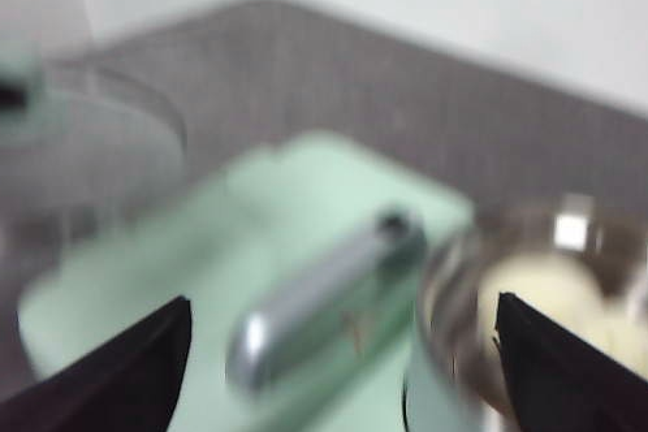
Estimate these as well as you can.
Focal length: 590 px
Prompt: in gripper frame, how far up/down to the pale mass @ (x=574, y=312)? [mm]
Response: 84 down

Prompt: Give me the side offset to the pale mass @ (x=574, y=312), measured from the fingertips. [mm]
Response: 104 right

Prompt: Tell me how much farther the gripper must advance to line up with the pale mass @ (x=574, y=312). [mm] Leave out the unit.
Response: 123

